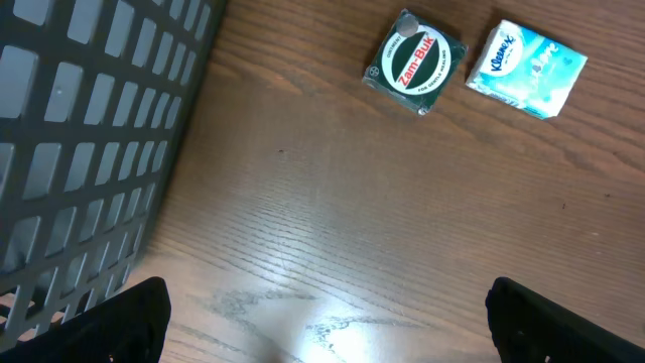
Side offset from my fingertips to the Kleenex pack at pixel <527, 70>? Answer: Right by 0.161 metres
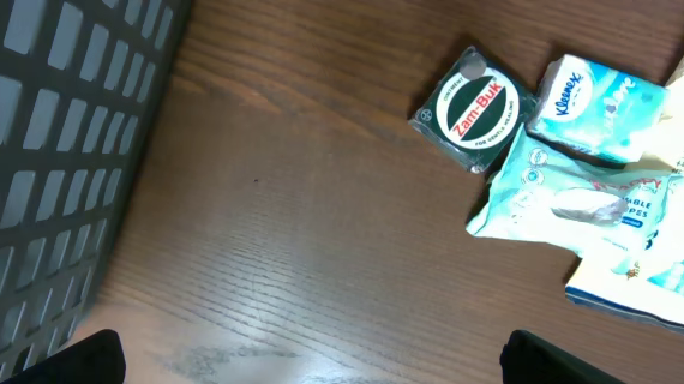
Side offset from my fingertips to the grey lattice basket at pixel <46, 67>? Answer: Left by 0.104 metres
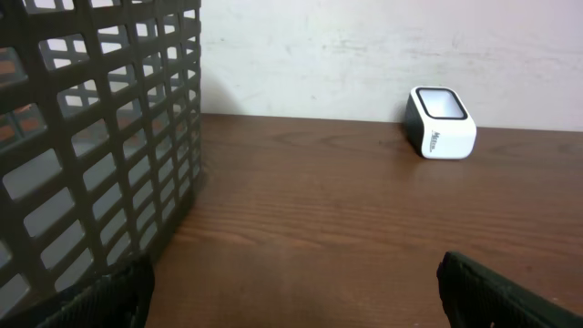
Side offset from my fingertips to the white barcode scanner at pixel <440, 126>? Answer: Right by 0.230 metres
